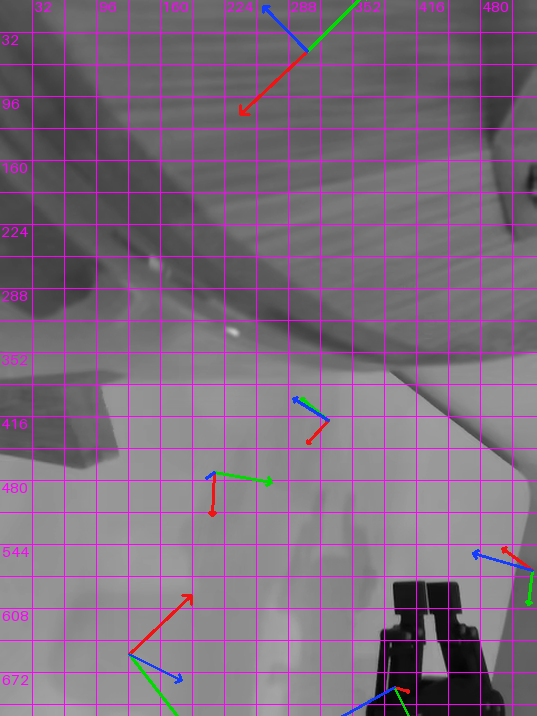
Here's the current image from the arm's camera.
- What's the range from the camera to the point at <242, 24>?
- about 64 millimetres
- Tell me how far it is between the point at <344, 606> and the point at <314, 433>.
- about 121 millimetres
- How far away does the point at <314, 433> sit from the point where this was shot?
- about 466 millimetres
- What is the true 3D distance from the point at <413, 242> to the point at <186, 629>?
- about 366 millimetres
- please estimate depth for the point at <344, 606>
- about 471 millimetres
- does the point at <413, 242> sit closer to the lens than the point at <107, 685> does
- yes
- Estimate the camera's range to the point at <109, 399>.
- about 376 millimetres
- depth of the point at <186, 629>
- about 395 millimetres
